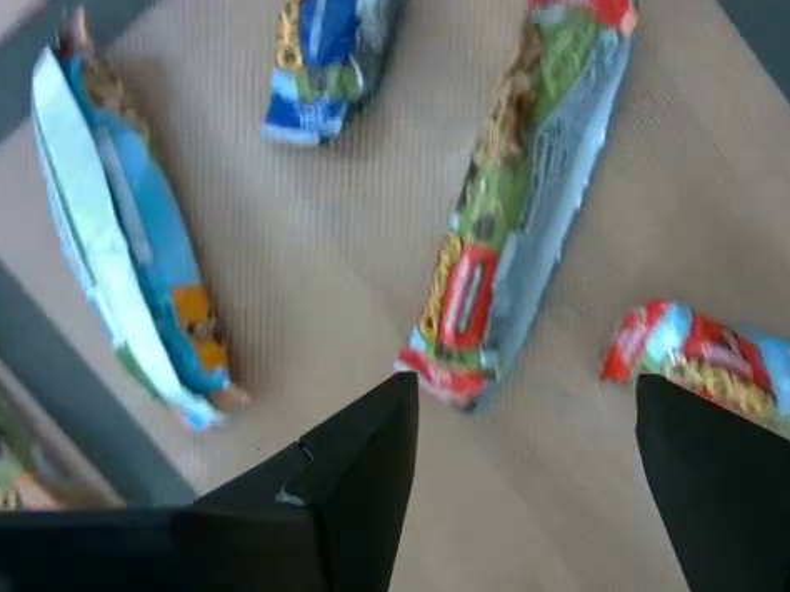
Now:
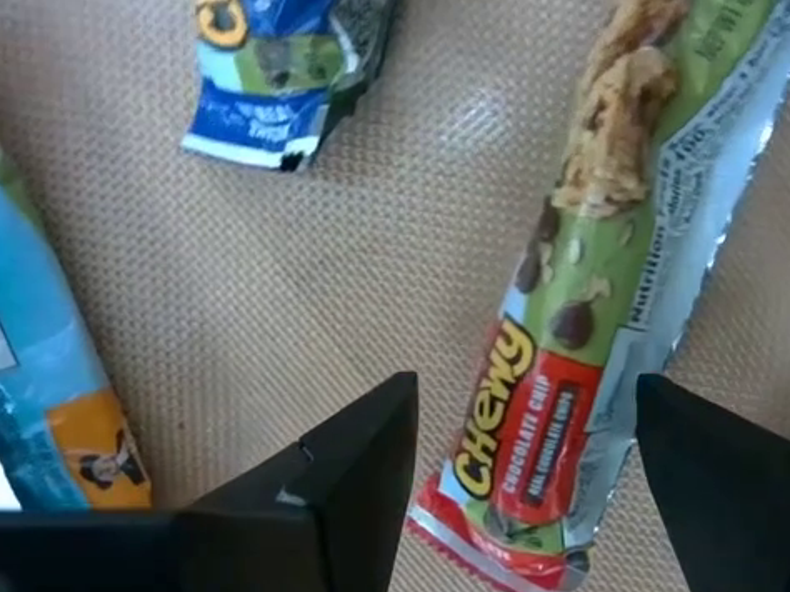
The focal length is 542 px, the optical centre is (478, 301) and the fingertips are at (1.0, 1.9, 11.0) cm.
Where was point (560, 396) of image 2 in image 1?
[475, 270]
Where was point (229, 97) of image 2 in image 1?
[288, 102]
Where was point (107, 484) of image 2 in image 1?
[202, 339]
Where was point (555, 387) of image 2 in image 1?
[473, 265]
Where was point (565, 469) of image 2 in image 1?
[479, 314]
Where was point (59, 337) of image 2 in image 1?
[177, 248]
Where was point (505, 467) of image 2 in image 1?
[445, 316]
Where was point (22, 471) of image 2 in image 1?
[158, 323]
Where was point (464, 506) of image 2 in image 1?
[423, 350]
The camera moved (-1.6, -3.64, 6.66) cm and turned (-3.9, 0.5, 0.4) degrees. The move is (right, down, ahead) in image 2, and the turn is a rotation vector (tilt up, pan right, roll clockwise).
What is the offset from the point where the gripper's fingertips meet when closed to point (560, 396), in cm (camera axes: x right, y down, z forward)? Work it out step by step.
In image 1: (475, 270)
Lens distortion: small
Without the rotation = (475, 270) rotated by (3.9, -0.5, -0.4) degrees = (470, 233)
Disparity in y = 233 - 396 = -163 px
Pixels from centre = 233 - 301 = -68 px
Depth = (focal length * move down - pixels from centre * move ahead) / disparity = (542 * (-3.64) - (-68) * 6.66) / (-163) = (-1972.88 - (-452.88)) / (-163) = -1520 / (-163) = 9.3 cm
Right of the camera = (x - centre x) * depth / focal length = (560 - 478) * 9.3 / 542 = 1.4 cm
Down from the camera = (y - centre y) * depth / focal length = (396 - 301) * 9.3 / 542 = 1.6 cm
From the fingertips = (right, down, depth) - fingertips = (1.4, 1.6, 9.3) - (1.0, 1.9, 11.0) = (0.4, -0.3, -1.7) cm
Between the fingers? yes
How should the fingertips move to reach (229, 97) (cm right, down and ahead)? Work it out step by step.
In image 1: (288, 102)
Lens distortion: small
Without the rotation = (288, 102) rotated by (3.9, -0.5, -0.4) degrees = (276, 60)
Disparity in x = 276 - 229 = 47 px
Pixels from centre = 276 - 478 = -202 px
Depth = (focal length * move right - pixels from centre * move ahead) / disparity = (542 * (-1.6) - (-202) * 6.66) / 47 = (-867.2 - (-1345.32)) / 47 = 478.12 / 47 = 10.2 cm
Right of the camera = (x - centre x) * depth / focal length = (229 - 478) * 10.2 / 542 = -4.7 cm
Down from the camera = (y - centre y) * depth / focal length = (97 - 301) * 10.2 / 542 = -3.8 cm
From the fingertips = (right, down, depth) - fingertips = (-4.7, -3.8, 10.2) - (1.0, 1.9, 11.0) = (-5.7, -5.7, -0.8) cm
Between the fingers? no
